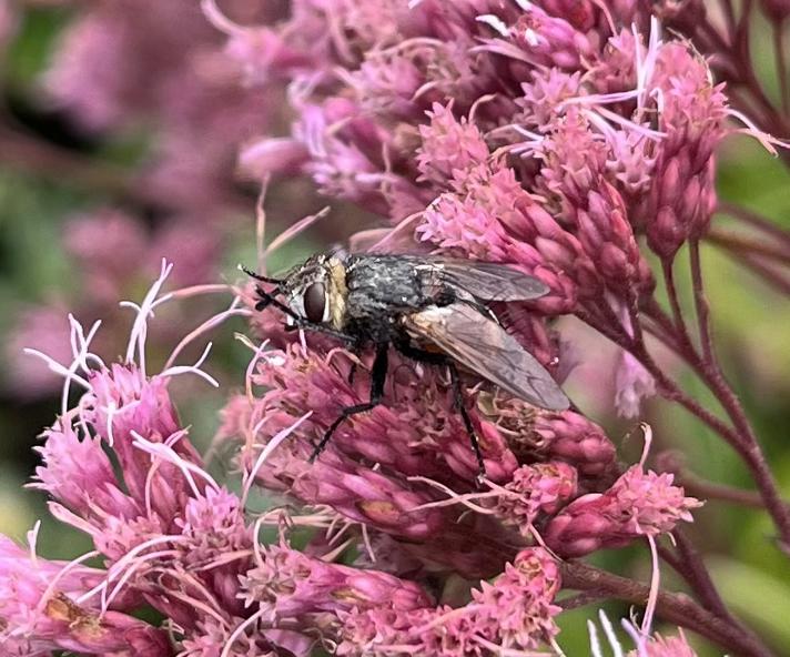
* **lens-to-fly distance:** 61 mm
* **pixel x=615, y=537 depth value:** 60 mm
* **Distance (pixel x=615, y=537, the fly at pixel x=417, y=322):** 9 mm
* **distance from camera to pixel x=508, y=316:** 63 mm
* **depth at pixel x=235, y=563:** 60 mm
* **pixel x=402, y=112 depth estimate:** 70 mm
